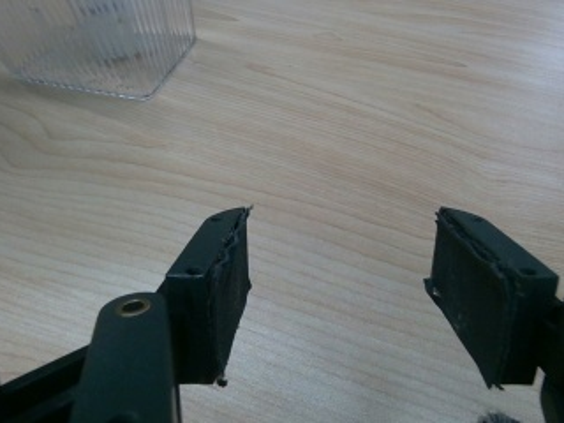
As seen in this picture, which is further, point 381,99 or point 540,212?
point 381,99

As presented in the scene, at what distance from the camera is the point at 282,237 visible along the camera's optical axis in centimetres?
17.7

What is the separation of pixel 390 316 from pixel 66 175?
0.175 meters

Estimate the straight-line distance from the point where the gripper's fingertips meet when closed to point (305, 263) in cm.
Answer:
5.9

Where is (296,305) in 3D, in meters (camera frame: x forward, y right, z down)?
(0.157, 0.006, 0.039)

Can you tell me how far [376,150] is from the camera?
20.9 centimetres

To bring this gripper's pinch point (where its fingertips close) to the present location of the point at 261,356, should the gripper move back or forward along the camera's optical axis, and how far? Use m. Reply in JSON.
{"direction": "forward", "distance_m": 0.034}

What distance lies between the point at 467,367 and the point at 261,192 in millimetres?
118

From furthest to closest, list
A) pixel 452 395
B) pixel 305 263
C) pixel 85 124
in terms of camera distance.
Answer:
pixel 85 124
pixel 305 263
pixel 452 395

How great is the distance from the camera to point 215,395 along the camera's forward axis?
13.8 cm

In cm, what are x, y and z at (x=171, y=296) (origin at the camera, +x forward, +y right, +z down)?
(7.4, -2.1, 1.6)

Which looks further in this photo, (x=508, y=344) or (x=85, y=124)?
(x=85, y=124)

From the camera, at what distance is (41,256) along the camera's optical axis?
0.578 ft

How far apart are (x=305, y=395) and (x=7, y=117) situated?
0.230m

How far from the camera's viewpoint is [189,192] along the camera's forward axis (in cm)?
19.5

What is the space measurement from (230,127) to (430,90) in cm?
13.0

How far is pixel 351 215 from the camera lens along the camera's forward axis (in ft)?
0.600

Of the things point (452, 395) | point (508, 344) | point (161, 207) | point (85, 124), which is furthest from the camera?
point (85, 124)

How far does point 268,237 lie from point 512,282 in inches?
4.71

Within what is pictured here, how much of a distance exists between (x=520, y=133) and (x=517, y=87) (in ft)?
0.151

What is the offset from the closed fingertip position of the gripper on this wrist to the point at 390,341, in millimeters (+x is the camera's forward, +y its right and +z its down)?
(35, 25, 42)

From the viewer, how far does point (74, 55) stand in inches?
8.88

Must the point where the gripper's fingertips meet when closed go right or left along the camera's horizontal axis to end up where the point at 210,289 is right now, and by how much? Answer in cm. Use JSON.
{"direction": "left", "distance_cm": 3.0}

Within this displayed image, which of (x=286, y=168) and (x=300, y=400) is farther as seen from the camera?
(x=286, y=168)

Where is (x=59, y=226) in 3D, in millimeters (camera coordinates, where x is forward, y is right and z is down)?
(185, -104, 7)

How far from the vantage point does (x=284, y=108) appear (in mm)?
232

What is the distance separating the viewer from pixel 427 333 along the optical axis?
14.7cm
